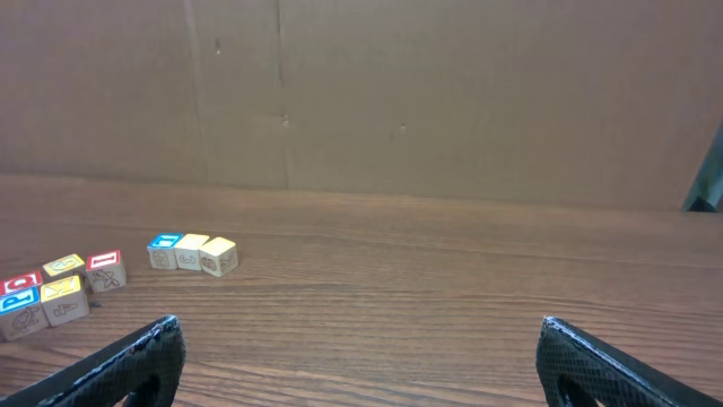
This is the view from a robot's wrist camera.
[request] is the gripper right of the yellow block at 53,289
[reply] yes
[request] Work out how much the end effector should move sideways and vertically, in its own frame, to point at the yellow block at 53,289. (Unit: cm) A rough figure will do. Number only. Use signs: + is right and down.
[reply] -29, 15
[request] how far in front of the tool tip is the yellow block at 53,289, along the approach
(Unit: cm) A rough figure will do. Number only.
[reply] 21
